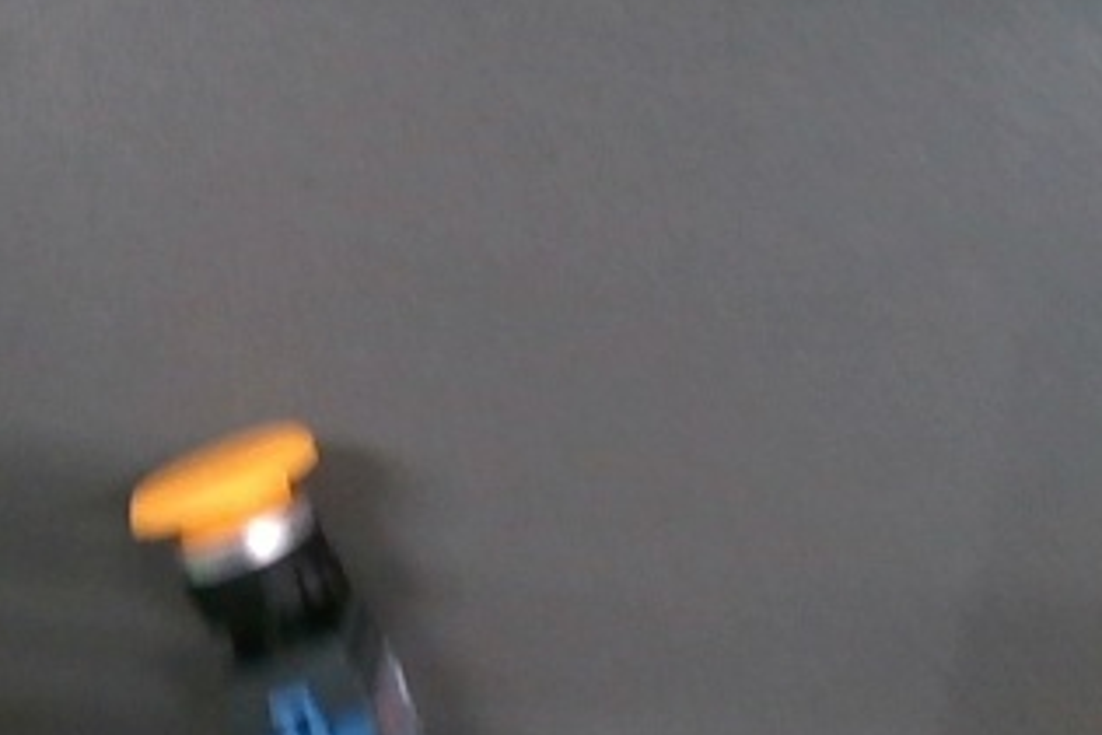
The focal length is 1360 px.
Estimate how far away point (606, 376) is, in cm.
28.1
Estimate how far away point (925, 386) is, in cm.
27.5
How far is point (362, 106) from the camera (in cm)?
27.7
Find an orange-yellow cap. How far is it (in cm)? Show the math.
Location: (204, 495)
Edges: (135, 531), (314, 442)
Span in pixels = √((314 - 135)² + (531 - 442)²) = 200 px
True span ≈ 4.1 cm
Distance = focal length × true span / span in pixels = 1360 × 4.1 / 200 = 27.9 cm
